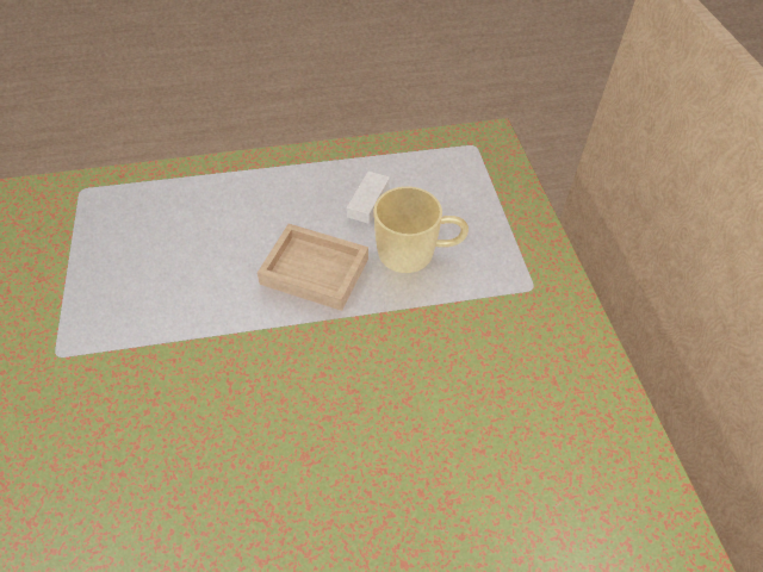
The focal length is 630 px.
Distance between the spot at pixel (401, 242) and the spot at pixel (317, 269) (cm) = 11.9
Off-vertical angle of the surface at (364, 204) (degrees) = 90
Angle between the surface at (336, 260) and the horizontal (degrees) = 0
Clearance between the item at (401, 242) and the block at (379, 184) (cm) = 3.0
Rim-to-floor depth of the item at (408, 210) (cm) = 7.4
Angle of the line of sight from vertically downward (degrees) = 37
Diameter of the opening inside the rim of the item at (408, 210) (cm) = 7.8
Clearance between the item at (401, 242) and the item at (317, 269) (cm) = 1.1
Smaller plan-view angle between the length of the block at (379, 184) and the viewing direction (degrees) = 20
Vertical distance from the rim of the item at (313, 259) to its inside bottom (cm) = 1.5
